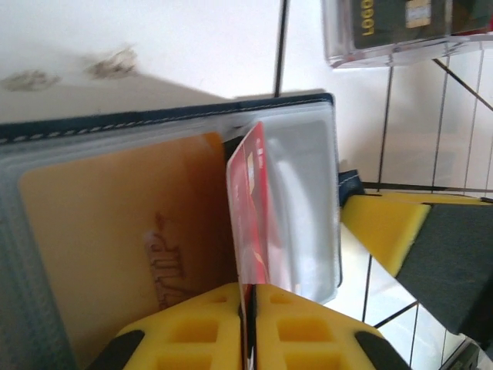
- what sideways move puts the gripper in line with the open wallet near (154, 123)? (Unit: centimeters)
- Left: 2.7 cm
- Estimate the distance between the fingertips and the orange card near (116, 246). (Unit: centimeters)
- 4.2 cm
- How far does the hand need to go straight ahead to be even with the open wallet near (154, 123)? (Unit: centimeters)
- 1.6 cm
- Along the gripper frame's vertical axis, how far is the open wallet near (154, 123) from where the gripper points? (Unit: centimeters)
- Up: 5.0 cm
